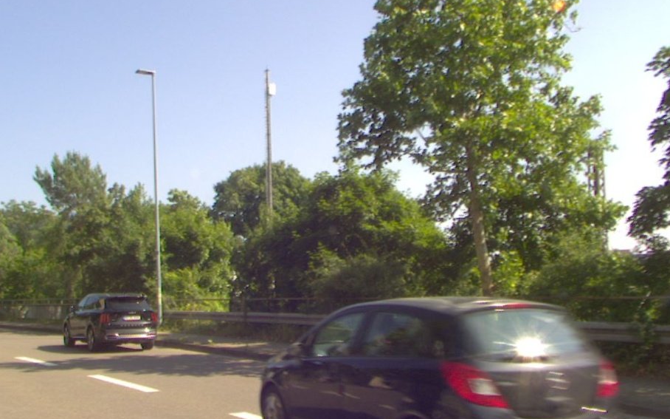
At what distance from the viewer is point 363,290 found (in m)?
18.9

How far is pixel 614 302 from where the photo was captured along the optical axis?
13.7 meters

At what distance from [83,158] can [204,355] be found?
2629 centimetres

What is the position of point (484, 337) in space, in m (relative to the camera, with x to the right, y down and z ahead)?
(1.02, 0.85, 5.04)

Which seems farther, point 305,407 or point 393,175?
point 393,175

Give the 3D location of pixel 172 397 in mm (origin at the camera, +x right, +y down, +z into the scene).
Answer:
(-2525, 2797, 10866)

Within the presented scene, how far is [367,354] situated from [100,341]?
15.4 m

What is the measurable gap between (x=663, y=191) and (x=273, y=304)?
14884 millimetres

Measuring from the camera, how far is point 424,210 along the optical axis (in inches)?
805

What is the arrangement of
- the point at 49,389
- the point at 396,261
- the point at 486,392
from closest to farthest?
the point at 486,392
the point at 49,389
the point at 396,261

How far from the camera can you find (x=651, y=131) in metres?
12.7

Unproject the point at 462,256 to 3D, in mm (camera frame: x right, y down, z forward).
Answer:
(3481, 1263, 20439)

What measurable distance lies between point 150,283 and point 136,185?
16.9ft

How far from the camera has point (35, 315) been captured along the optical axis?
4390 centimetres

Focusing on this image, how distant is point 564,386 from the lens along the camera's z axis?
15.7 ft

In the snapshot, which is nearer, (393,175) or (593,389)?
(593,389)

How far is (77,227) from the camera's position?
41.7m

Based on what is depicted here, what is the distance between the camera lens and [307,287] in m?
21.1

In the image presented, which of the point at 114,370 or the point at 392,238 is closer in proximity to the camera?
the point at 114,370

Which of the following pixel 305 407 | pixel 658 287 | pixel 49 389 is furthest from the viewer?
pixel 658 287

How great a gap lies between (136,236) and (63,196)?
38.3 feet

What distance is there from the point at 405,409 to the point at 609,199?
16.5m

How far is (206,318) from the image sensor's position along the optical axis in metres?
26.2
